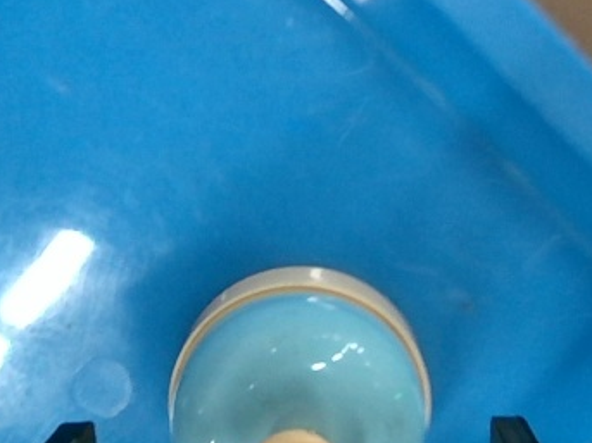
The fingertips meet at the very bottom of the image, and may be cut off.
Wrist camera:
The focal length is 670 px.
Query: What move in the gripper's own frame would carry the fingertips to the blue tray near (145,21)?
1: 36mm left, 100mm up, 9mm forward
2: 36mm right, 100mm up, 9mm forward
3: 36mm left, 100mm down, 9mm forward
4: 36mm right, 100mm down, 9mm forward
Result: 1: 36mm left, 100mm up, 9mm forward
